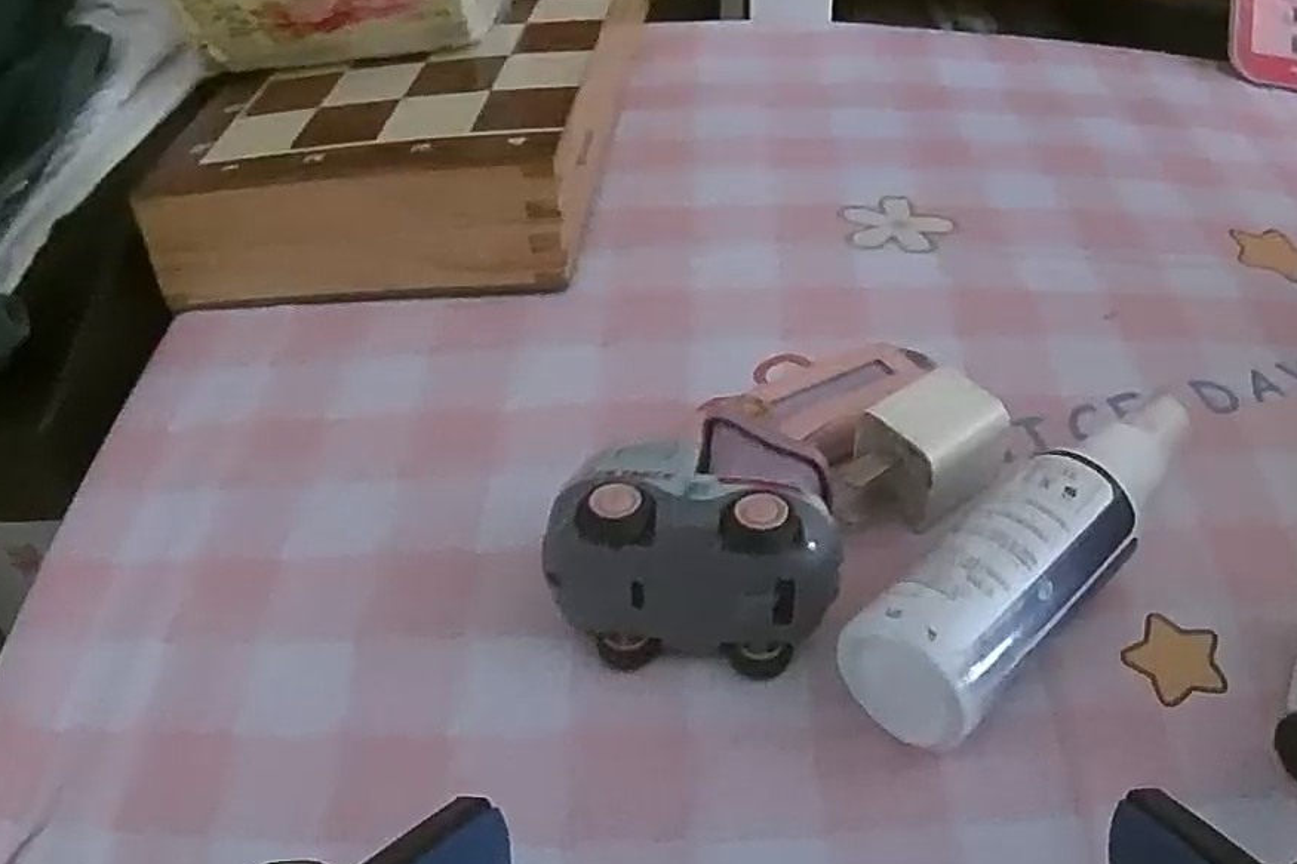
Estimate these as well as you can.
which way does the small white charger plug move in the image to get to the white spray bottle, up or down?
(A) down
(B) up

A

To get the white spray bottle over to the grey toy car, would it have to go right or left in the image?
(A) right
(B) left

B

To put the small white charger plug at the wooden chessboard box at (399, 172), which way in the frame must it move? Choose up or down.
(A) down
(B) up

B

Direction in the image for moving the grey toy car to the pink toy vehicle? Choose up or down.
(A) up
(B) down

A

